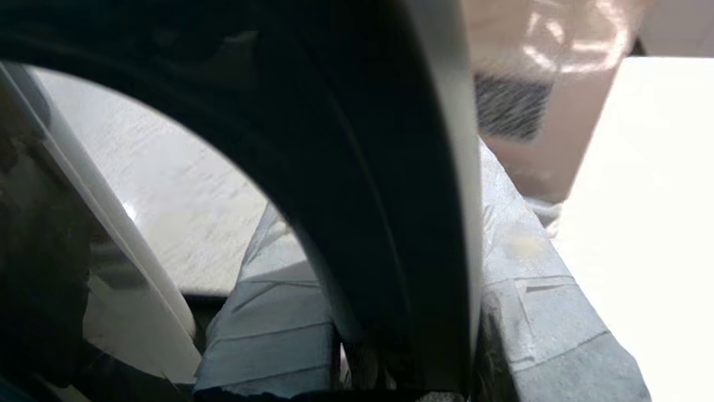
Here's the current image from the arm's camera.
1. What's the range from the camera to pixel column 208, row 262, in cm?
29.7
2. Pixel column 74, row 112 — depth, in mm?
383
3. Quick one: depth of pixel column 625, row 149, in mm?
358
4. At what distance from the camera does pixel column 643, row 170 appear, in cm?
34.5
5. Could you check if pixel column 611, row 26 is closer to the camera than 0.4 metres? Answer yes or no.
yes
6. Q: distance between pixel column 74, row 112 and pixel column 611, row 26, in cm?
36.2
